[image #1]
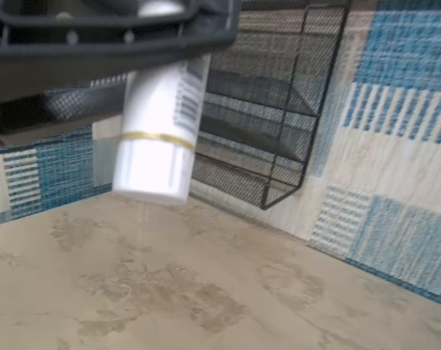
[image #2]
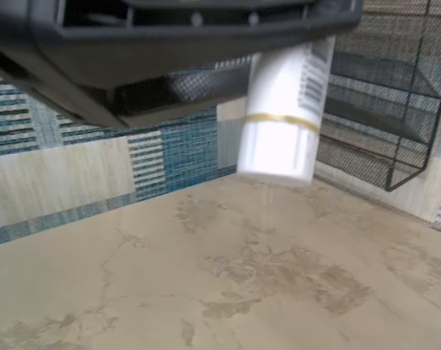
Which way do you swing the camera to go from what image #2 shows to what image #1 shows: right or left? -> Right.
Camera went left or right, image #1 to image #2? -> Left.
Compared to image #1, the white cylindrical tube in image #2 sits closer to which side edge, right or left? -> Right.
